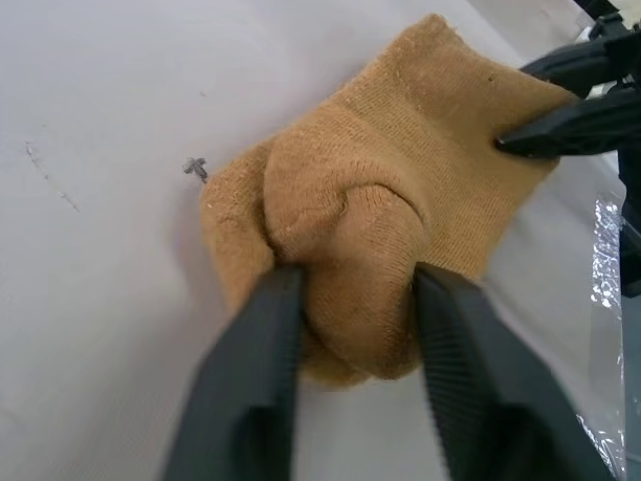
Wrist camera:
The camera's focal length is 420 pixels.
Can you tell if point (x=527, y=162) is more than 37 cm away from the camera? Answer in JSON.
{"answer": false}

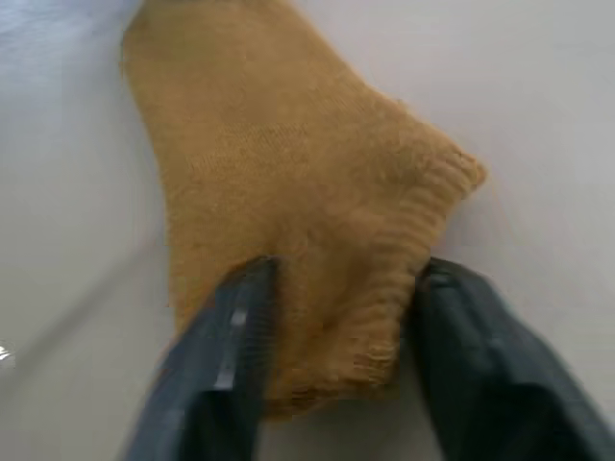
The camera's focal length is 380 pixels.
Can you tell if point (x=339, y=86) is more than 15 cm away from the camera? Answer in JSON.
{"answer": false}

